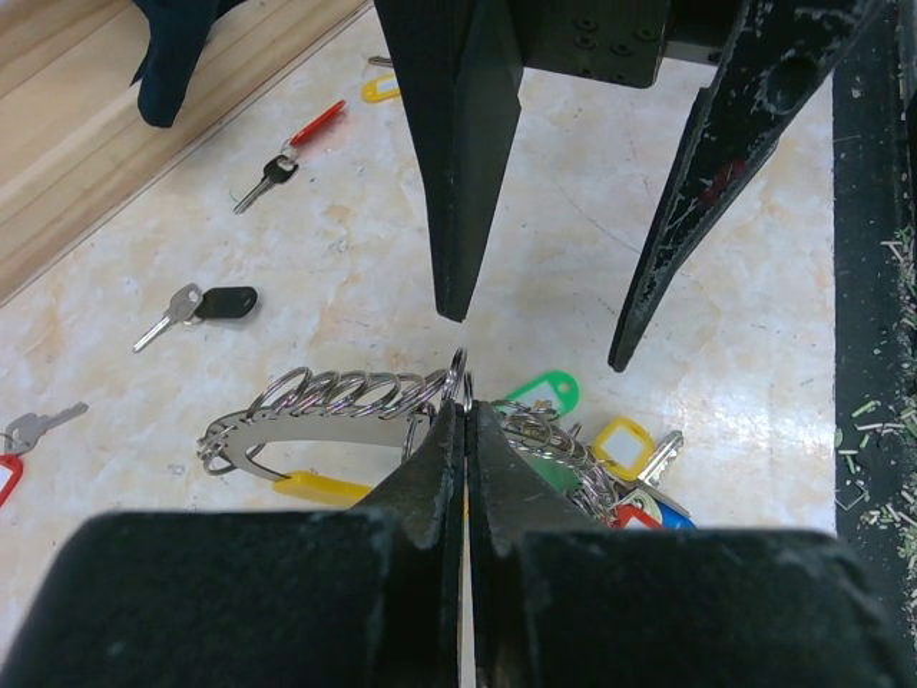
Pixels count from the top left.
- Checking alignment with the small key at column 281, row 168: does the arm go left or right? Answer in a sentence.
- The small key at column 281, row 168 lies to the gripper's left.
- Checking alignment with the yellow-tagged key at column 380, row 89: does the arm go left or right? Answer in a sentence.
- The yellow-tagged key at column 380, row 89 lies to the gripper's left.
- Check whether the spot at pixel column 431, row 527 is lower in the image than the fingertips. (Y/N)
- Y.
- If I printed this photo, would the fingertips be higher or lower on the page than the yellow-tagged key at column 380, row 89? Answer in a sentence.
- In the photo, the fingertips appear lower than the yellow-tagged key at column 380, row 89.
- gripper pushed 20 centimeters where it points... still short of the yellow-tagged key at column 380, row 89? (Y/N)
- Y
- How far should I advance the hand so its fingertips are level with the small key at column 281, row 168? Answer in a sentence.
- Ignoring sideways offset, the small key at column 281, row 168 is ahead of the fingertips along the tool axis by 25.2 centimeters.
